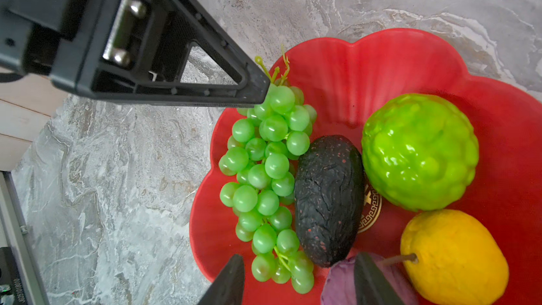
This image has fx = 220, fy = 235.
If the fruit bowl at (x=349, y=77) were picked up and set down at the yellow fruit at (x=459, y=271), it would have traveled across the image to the right.
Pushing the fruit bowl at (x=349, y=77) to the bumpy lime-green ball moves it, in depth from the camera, closer
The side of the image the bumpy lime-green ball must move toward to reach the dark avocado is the left.
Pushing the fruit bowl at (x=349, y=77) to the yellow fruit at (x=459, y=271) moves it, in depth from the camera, closer
